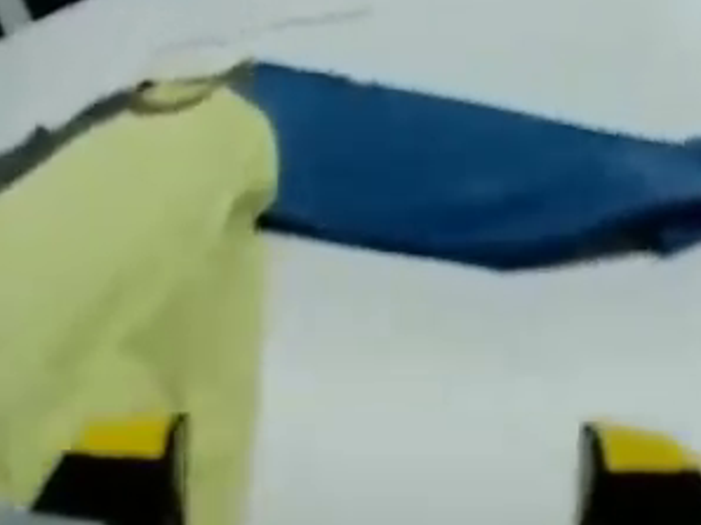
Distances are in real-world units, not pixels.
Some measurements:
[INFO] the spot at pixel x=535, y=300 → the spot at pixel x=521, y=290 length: 8 mm
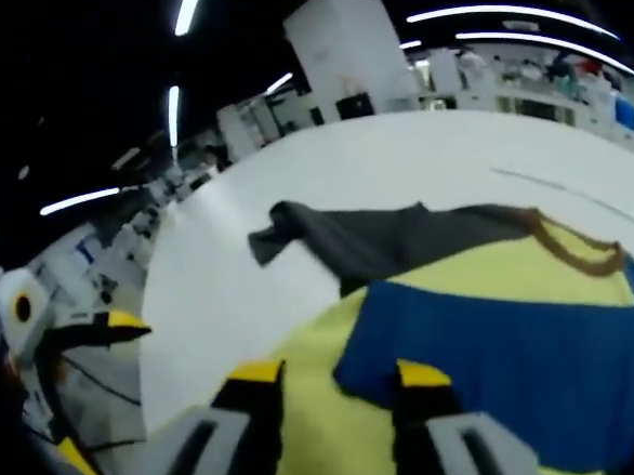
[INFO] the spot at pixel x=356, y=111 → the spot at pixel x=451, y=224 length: 2510 mm
